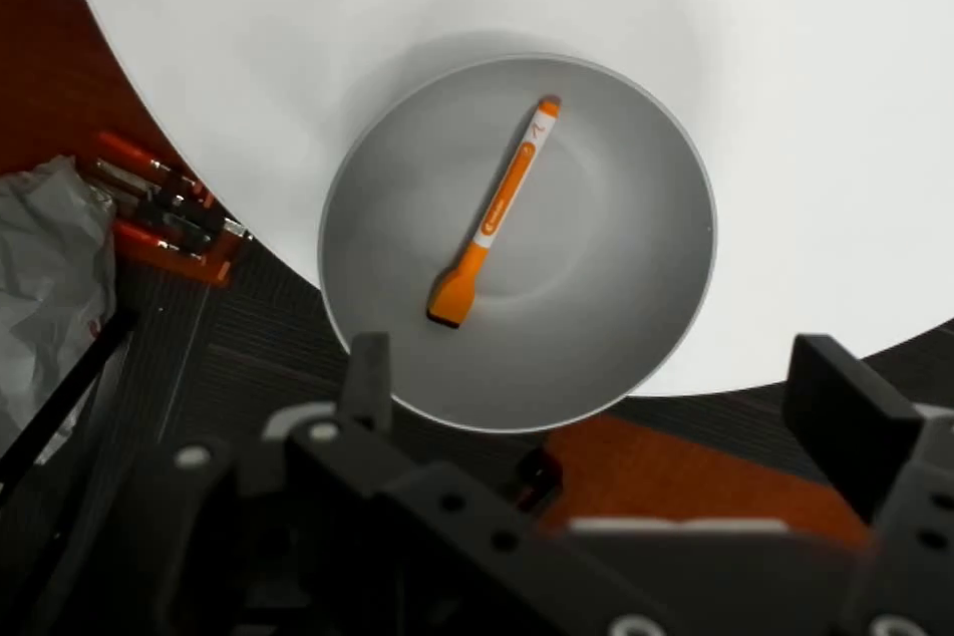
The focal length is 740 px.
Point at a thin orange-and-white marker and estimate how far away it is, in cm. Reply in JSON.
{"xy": [504, 190], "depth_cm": 35.0}
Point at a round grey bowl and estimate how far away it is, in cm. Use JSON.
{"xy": [613, 260], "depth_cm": 37.5}
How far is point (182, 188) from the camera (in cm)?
115.5
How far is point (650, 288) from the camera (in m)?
0.365
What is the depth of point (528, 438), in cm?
132.4
